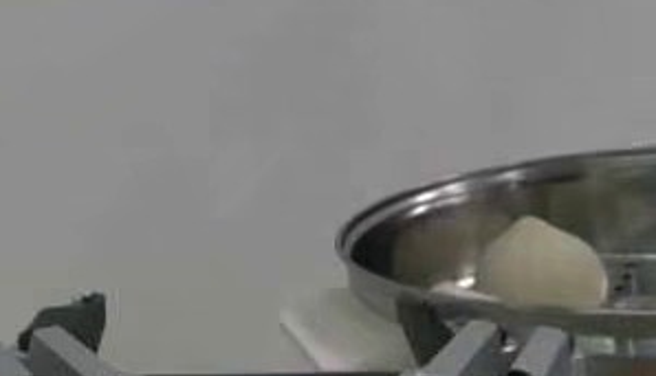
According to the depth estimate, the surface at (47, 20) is 57.4 centimetres from the camera.
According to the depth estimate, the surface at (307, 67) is 63.3 centimetres from the camera.
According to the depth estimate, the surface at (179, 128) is 61.6 centimetres from the camera.
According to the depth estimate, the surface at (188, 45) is 60.5 centimetres from the camera.
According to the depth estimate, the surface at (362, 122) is 65.3 centimetres from the camera.
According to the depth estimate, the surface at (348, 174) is 65.9 centimetres from the camera.
